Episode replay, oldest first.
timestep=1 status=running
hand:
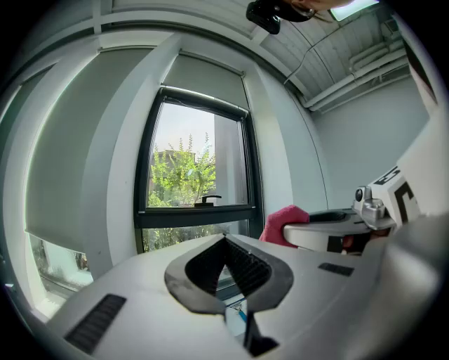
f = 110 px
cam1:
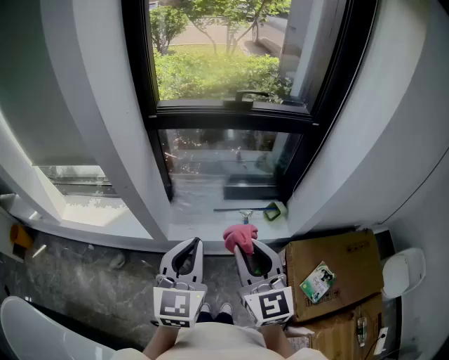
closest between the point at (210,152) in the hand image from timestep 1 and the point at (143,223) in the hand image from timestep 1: point at (143,223) in the hand image from timestep 1
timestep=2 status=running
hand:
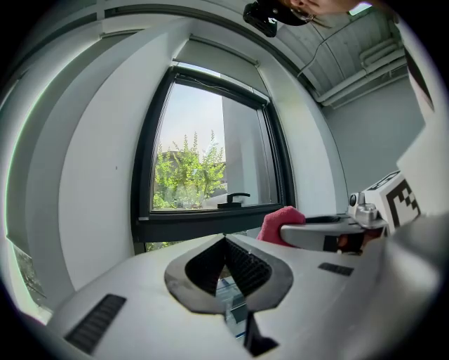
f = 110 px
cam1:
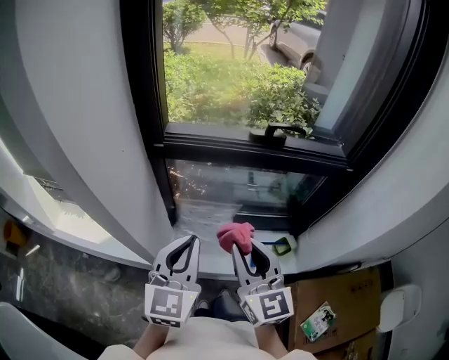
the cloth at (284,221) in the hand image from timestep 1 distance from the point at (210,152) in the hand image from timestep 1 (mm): 730
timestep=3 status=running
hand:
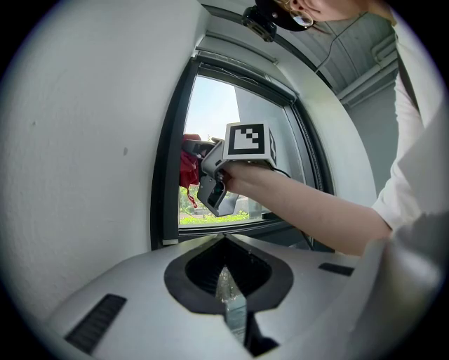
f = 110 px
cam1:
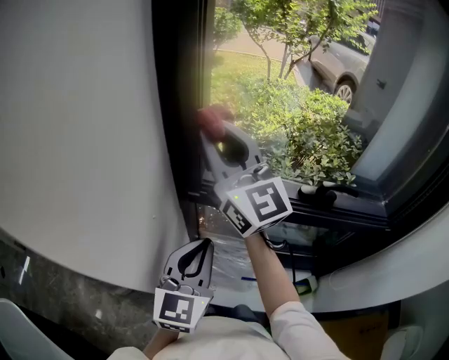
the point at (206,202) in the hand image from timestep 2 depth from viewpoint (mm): 494
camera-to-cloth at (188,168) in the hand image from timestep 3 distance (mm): 233
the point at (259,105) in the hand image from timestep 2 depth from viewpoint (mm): 689
